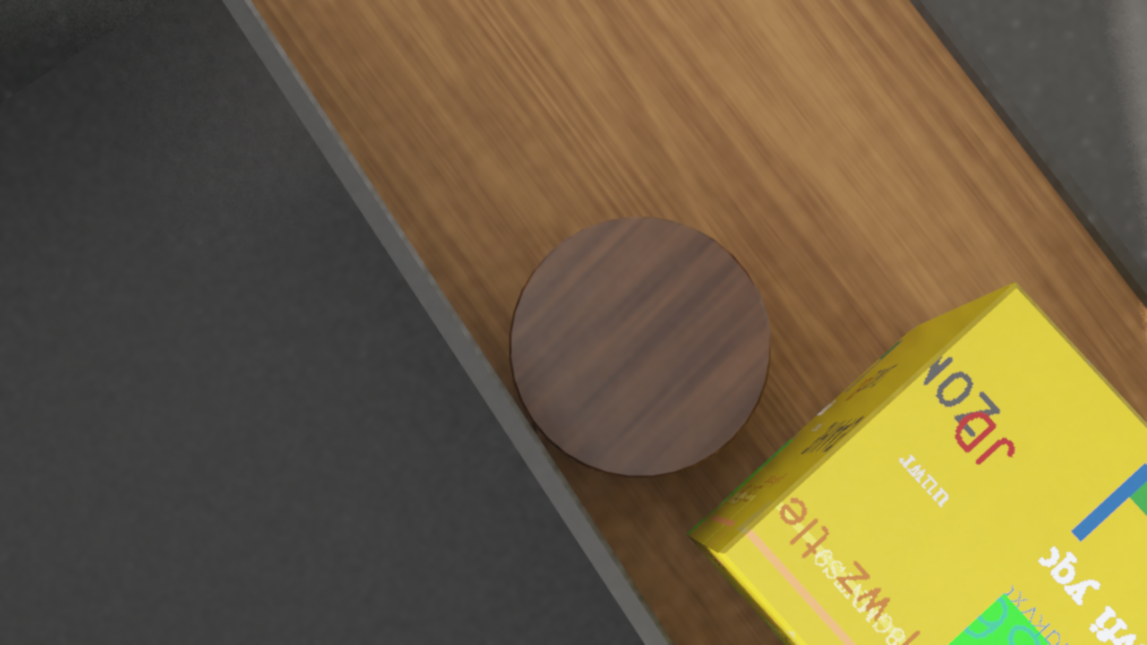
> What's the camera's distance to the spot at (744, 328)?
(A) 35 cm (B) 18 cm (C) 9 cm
(A)
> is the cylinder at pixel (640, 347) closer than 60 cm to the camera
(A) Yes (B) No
(A)
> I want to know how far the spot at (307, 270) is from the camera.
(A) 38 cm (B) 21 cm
(A)
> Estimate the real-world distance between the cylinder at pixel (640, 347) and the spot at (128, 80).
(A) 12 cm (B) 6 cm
(A)
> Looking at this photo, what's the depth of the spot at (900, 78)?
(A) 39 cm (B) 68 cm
(A)
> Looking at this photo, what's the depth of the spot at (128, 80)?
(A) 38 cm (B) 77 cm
(A)
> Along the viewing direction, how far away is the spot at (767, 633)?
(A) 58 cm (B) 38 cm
(B)
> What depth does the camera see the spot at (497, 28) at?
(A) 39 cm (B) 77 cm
(A)
